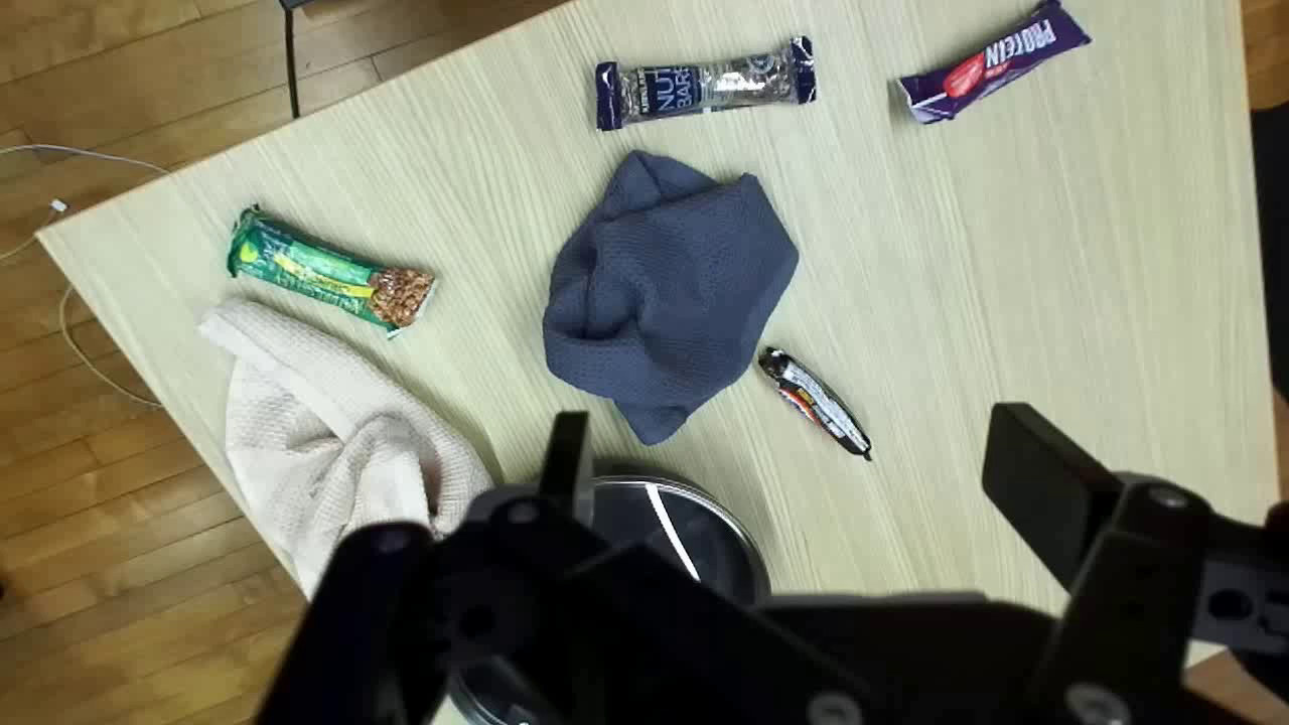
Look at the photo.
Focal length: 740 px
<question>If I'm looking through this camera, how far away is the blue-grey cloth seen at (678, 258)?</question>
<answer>54.7 centimetres</answer>
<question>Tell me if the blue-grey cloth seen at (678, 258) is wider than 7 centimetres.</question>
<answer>yes</answer>
